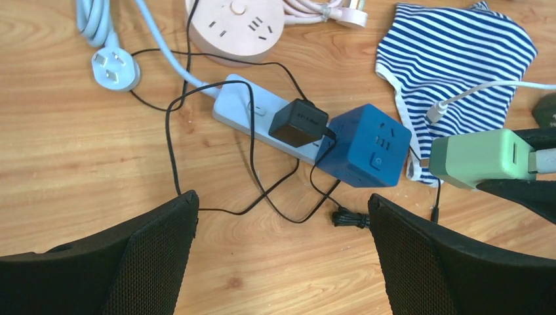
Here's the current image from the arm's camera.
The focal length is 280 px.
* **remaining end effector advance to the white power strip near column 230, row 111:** 12.2 cm.
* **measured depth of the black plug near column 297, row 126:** 23.5 cm.
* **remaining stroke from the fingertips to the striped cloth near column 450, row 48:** 29.3 cm.
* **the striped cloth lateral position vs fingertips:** Right by 22.9 cm.
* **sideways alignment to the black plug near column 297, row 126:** Right by 1.1 cm.
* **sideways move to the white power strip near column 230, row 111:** Left by 5.1 cm.
